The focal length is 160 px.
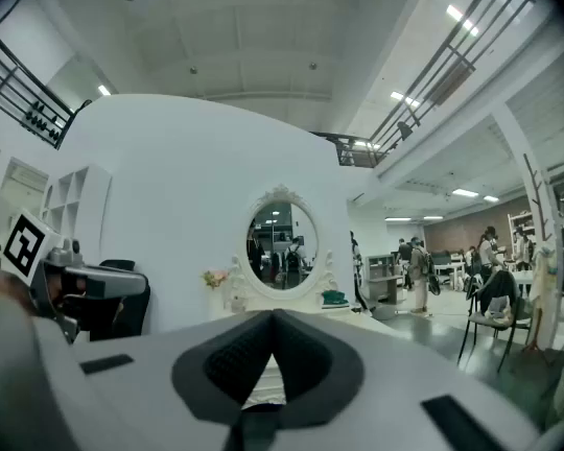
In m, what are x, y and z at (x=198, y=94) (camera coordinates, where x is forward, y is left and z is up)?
(3.531, 2.377, 3.941)

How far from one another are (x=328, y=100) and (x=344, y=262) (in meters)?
5.22

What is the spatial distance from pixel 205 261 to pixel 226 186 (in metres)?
0.51

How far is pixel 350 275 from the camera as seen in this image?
996 millimetres

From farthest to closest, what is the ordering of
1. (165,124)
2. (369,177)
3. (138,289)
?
1. (369,177)
2. (165,124)
3. (138,289)

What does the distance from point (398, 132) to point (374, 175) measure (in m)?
1.14

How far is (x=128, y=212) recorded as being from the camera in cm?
83.7

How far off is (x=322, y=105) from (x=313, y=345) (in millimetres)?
5745

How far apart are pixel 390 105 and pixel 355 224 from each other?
3497 mm

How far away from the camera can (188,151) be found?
1.01 meters

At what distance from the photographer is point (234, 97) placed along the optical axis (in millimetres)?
3855

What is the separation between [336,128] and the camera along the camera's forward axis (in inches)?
185.24

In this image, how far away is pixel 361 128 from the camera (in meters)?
4.30

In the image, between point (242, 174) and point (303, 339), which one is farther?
point (242, 174)

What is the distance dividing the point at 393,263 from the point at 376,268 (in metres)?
0.56

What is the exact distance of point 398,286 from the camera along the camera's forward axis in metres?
3.58

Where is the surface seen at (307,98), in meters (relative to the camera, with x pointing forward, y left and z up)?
(4.050, -0.831, 3.842)

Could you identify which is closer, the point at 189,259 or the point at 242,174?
the point at 189,259

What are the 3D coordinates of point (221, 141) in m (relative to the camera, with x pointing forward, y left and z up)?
(1.074, 0.449, 0.649)

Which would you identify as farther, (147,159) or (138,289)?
(147,159)

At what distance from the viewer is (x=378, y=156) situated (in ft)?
10.40

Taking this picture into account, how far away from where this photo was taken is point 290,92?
3.87 metres

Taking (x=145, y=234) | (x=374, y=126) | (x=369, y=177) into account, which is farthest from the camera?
(x=374, y=126)
